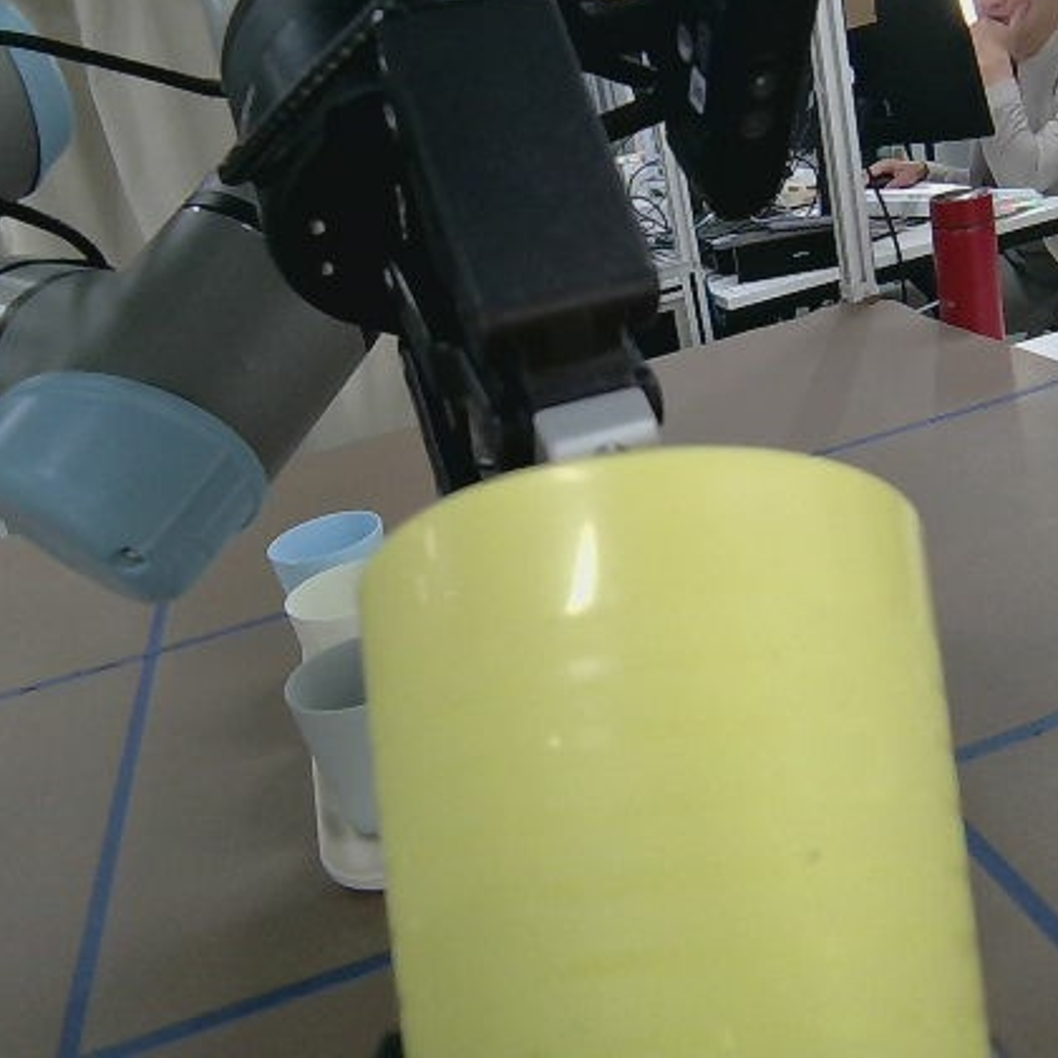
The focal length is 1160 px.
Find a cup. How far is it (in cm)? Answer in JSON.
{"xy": [671, 794], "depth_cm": 10.8}
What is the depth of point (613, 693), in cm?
11.0
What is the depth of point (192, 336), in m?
0.342
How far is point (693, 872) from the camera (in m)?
0.107
